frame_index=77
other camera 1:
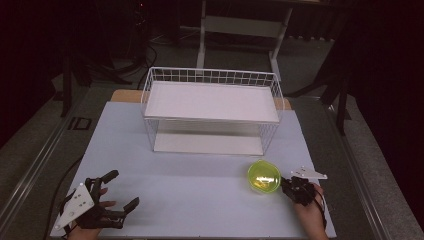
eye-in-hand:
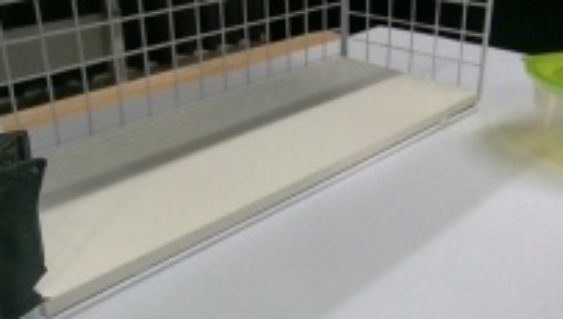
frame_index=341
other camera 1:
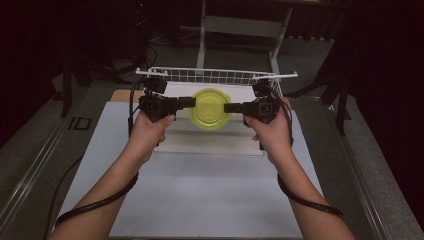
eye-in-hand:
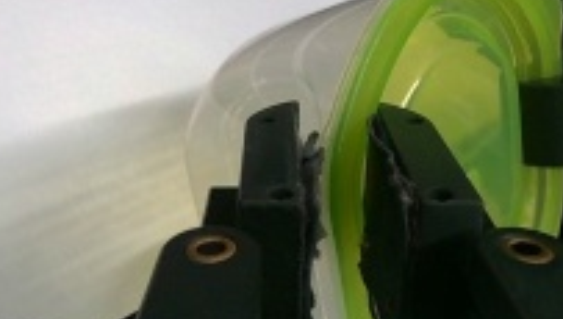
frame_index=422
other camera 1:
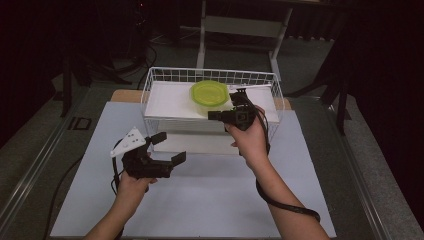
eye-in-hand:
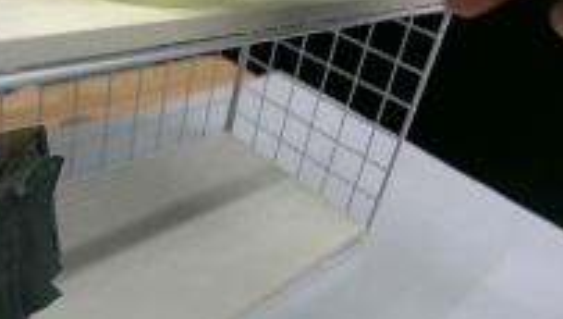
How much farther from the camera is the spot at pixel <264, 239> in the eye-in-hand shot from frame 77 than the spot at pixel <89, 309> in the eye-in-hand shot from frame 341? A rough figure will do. 20 centimeters
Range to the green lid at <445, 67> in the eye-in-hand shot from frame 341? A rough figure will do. 16 centimeters
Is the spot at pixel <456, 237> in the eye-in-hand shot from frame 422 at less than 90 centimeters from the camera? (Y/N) Y
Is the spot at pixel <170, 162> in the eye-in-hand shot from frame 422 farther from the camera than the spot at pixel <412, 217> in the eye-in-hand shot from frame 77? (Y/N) Y
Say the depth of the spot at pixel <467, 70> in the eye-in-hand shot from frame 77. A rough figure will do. 61 centimeters
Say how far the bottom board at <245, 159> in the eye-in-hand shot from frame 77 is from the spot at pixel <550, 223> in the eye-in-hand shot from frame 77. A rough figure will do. 19 centimeters
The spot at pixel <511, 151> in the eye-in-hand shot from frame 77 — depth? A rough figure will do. 45 centimeters
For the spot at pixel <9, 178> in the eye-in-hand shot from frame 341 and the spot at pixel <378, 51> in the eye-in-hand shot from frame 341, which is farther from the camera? The spot at pixel <9, 178> in the eye-in-hand shot from frame 341
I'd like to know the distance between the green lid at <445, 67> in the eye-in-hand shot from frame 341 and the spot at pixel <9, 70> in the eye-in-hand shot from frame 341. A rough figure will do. 13 centimeters
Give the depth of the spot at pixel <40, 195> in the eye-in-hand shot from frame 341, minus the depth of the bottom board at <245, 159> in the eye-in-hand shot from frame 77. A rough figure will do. -24 centimeters
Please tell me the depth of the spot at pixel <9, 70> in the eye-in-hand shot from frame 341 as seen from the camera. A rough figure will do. 18 centimeters
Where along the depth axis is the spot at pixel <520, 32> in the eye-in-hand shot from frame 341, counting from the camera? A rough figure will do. 16 centimeters
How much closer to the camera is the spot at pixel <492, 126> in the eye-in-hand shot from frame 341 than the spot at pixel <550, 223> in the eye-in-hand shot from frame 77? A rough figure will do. 19 centimeters
